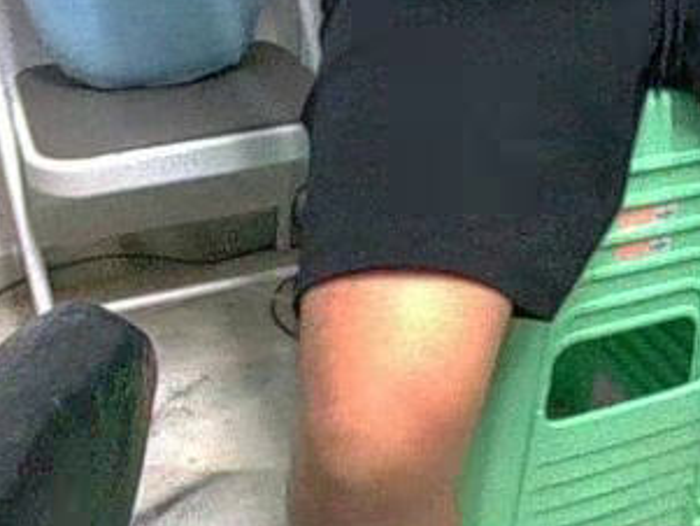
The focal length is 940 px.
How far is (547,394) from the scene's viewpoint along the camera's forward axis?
0.791 m

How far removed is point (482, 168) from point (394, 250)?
0.075 m

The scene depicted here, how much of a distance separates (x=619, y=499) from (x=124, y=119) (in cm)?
65.4

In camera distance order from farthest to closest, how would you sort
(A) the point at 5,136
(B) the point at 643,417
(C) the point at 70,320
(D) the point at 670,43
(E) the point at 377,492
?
(A) the point at 5,136, (B) the point at 643,417, (D) the point at 670,43, (E) the point at 377,492, (C) the point at 70,320

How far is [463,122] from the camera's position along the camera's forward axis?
0.571m

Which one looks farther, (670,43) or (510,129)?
(670,43)

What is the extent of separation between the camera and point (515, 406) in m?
0.751

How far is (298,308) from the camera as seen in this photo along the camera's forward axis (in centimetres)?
58.0

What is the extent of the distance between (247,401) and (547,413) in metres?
0.544

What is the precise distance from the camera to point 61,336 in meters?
0.086

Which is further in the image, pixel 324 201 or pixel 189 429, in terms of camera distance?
pixel 189 429

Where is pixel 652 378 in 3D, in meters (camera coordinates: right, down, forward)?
(0.270, 0.103, 0.833)

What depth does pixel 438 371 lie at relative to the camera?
20.66 inches

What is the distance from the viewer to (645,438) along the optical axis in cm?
82.6

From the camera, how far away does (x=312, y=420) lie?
0.548m

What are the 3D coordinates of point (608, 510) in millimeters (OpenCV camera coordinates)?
(240, 230, 865)

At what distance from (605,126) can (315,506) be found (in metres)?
0.305

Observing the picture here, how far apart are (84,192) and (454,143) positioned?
53.6 centimetres

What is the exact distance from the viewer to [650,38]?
0.645 metres

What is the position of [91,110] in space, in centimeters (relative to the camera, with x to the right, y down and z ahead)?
(-28.8, -17.0, 109.2)

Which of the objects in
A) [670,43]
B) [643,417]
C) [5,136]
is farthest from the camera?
[5,136]

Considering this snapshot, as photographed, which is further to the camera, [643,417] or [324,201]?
[643,417]
